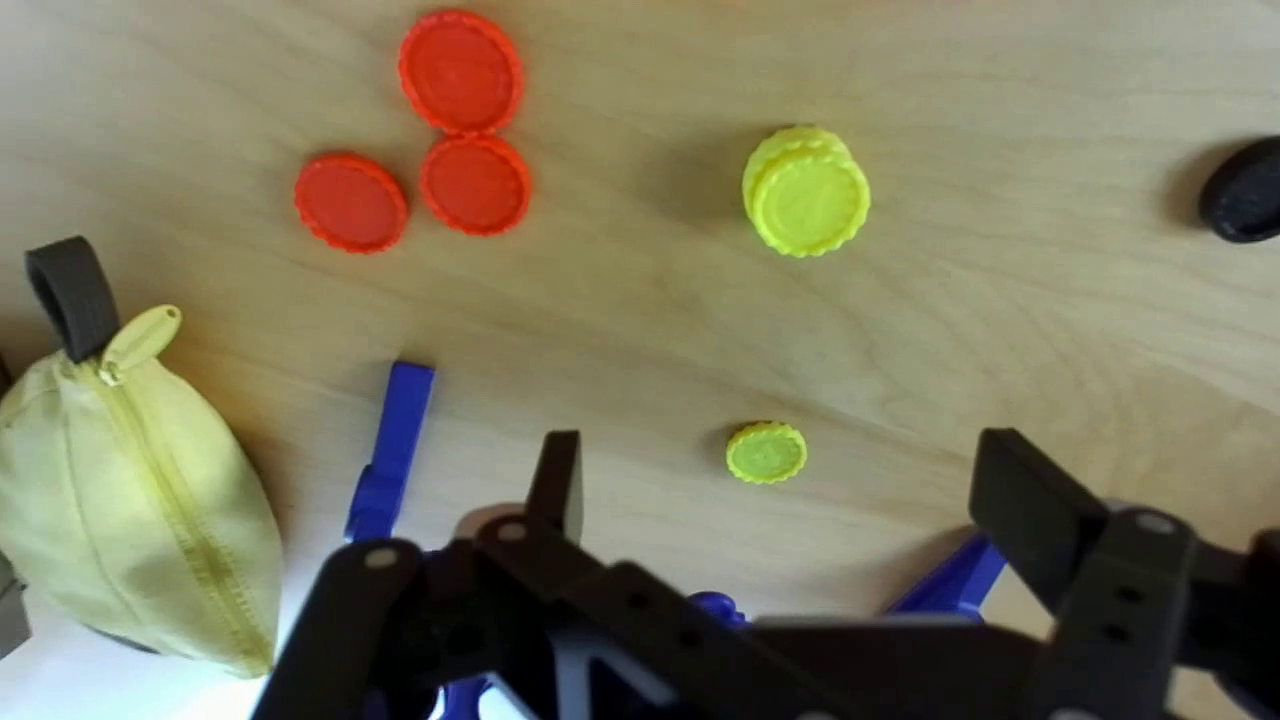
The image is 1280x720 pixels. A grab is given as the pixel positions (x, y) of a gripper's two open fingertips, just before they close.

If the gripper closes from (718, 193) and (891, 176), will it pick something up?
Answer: Yes

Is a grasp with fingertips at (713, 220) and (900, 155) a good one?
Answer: Yes

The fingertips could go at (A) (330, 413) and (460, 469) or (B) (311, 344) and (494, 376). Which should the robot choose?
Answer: A

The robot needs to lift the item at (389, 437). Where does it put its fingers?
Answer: [[338, 432], [452, 448]]

